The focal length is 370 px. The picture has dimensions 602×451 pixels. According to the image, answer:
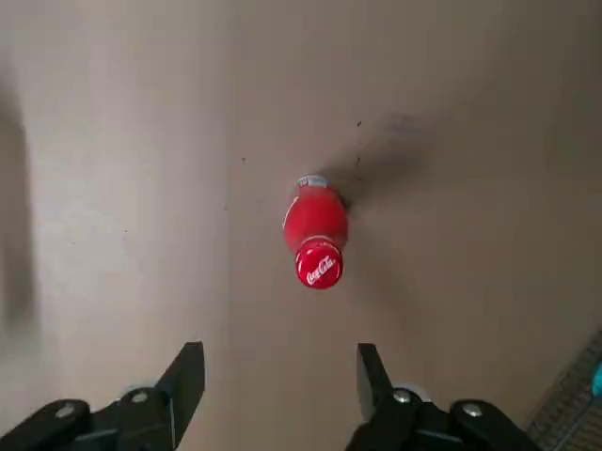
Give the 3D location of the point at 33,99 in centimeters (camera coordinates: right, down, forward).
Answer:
(-26.8, -12.8, 36.0)

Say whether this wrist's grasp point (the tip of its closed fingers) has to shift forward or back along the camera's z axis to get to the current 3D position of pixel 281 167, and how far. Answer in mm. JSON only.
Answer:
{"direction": "forward", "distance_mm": 220}

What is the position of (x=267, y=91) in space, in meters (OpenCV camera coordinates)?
(-0.034, -0.132, 0.355)

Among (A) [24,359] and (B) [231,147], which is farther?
(A) [24,359]

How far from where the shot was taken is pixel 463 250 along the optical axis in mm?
399

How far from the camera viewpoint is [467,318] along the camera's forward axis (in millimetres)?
423

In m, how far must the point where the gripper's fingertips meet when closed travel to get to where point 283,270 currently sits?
0.254

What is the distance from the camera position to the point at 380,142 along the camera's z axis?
14.44 inches

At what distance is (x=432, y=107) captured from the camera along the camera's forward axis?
35.6 cm

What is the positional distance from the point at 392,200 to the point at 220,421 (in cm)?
35.8

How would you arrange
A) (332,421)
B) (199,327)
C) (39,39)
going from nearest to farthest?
(39,39) → (199,327) → (332,421)

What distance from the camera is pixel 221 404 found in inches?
18.28

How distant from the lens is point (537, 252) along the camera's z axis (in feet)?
1.306

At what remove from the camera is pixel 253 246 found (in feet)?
1.316

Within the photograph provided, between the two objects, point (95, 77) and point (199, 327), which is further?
point (199, 327)

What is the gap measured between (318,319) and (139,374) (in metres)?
0.236

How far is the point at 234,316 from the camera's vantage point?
427 millimetres

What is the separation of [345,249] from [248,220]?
11.0 centimetres

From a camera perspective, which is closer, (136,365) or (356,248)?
(356,248)

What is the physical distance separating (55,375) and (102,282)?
0.152 m

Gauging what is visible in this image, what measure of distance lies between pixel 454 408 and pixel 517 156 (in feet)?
1.130

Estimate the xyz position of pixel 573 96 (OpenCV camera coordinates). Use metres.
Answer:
(0.263, -0.127, 0.351)

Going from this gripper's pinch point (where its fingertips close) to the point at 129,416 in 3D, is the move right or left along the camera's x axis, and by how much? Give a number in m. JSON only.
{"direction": "left", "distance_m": 0.036}

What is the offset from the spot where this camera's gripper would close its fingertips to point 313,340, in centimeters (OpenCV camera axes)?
(2.2, 8.1, 27.9)

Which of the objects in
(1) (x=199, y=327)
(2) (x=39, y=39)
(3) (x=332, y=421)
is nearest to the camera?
(2) (x=39, y=39)

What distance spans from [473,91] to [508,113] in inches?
1.65

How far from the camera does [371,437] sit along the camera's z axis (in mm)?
79
